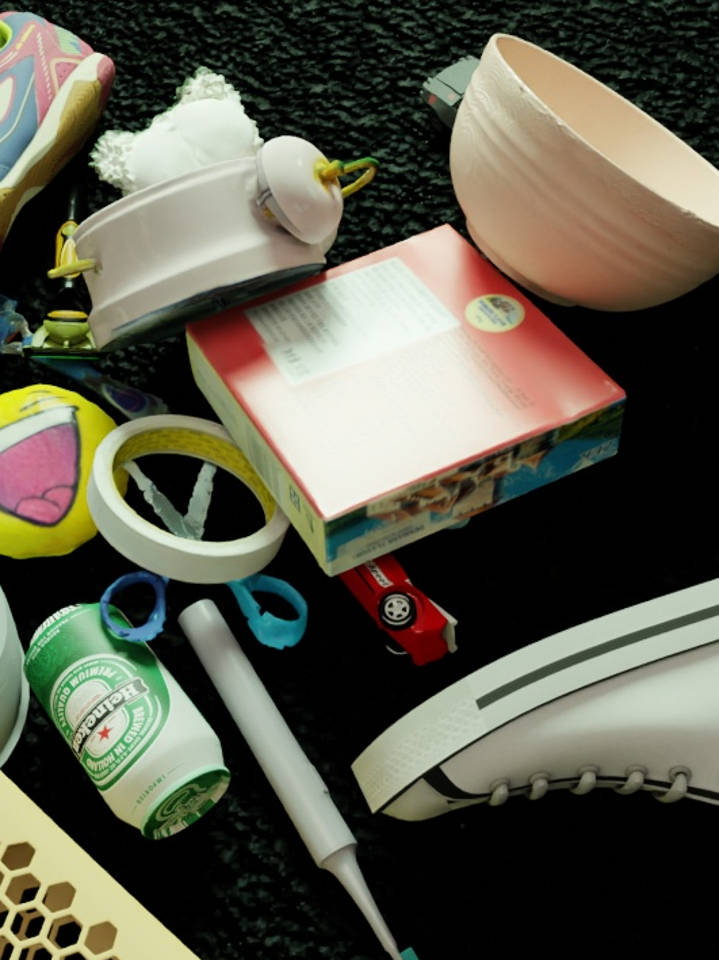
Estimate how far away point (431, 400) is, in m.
0.537
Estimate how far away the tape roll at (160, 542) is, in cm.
56.8
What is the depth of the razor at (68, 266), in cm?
67.1
